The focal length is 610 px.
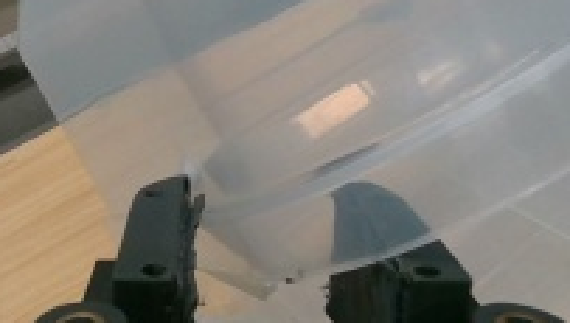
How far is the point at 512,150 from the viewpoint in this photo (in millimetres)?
93

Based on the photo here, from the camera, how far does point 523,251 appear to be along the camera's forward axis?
0.337 meters

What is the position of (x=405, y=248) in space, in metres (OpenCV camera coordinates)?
(0.017, 0.013, 0.090)

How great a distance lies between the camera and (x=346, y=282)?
4.30 inches

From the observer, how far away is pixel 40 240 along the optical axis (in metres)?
0.390

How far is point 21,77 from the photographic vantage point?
73.96 inches

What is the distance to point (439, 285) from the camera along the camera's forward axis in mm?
81

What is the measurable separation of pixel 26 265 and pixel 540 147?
353 millimetres

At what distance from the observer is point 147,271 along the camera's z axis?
78 mm

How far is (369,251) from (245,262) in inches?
1.13

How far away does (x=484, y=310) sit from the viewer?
78 mm

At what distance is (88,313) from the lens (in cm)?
7.0

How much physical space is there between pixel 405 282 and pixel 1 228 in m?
0.390

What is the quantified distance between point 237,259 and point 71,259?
0.958 ft

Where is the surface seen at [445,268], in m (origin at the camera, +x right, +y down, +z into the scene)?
(0.021, 0.014, 0.084)

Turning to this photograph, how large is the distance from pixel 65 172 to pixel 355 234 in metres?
0.393

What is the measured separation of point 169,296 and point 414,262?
34mm

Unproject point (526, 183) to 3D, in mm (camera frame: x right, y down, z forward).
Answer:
(34, 3, 92)
